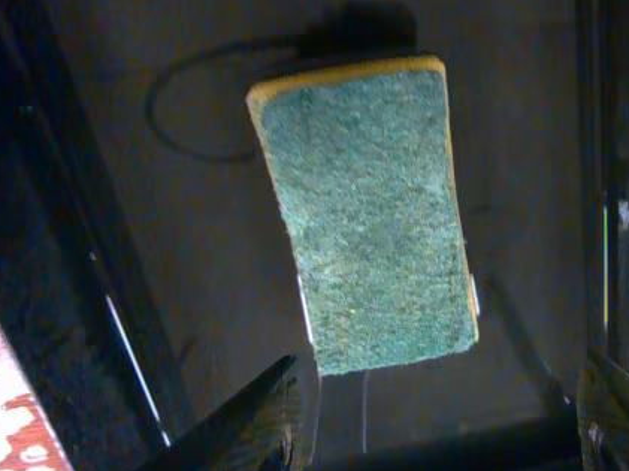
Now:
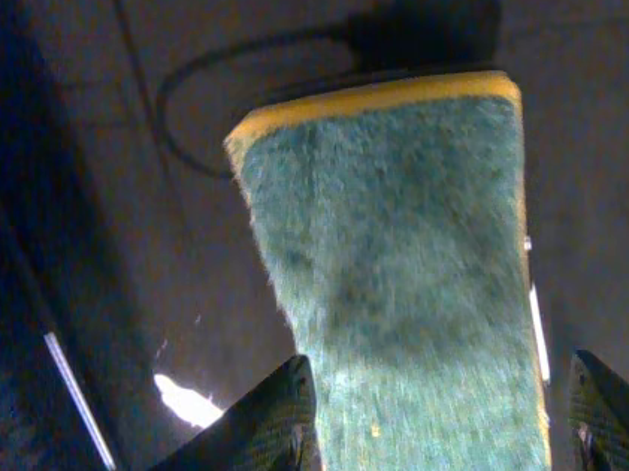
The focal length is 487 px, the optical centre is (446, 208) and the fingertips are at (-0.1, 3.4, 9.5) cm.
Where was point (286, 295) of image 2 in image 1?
[289, 208]
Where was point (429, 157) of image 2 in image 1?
[387, 109]
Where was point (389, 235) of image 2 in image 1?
[361, 164]
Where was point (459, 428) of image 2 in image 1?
[411, 303]
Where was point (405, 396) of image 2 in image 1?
[373, 284]
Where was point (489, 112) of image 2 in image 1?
[425, 79]
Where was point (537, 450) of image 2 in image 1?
[466, 319]
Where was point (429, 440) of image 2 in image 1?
[391, 311]
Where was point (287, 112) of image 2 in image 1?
[289, 80]
